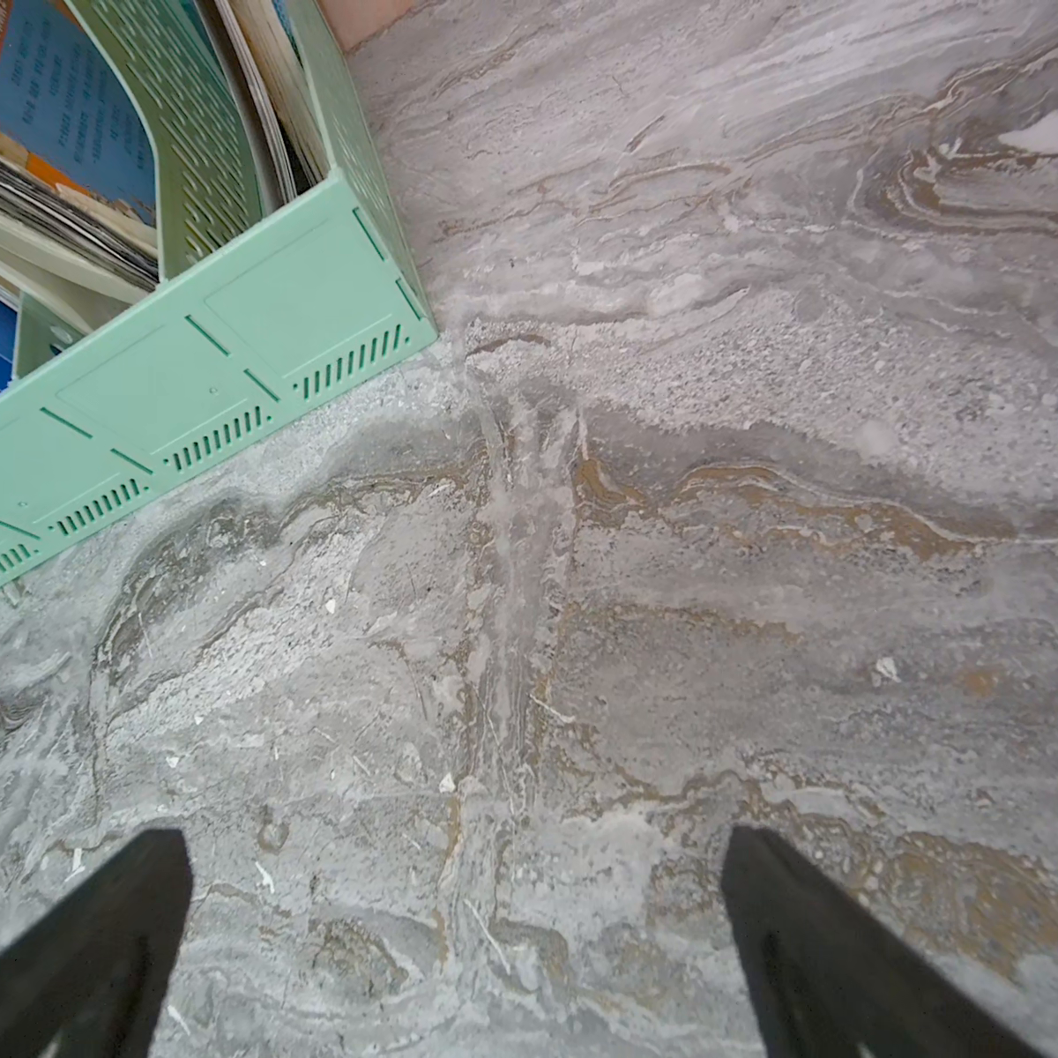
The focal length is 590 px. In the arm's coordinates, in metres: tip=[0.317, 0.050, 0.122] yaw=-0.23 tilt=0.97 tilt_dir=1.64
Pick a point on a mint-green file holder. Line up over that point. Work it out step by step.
Mint-green file holder: at (286, 310)
Going straight down, the gripper lands at: (602, 842)
Offset right in the image ~ -0.103 m
Offset up in the image ~ 0.189 m
Image right, in the arm's axes = (cos(yaw), sin(yaw)) = (cos(-0.23), sin(-0.23)) = (0.974, -0.228)
Image up, in the arm's axes = (-sin(yaw), cos(yaw)) = (0.228, 0.974)
Move = offset right * image right + offset up * image up = -0.103 * (0.974, -0.228) + 0.189 * (0.228, 0.974) = (-0.057, 0.208) m
Target = tip + move = (0.317, 0.050) + (-0.057, 0.208) = (0.260, 0.258) m
Distance to move = sqrt((-0.057)**2 + 0.208**2) = 0.216 m
Already lined up (within 0.02 m)? 0.216 >= 0.02, so no
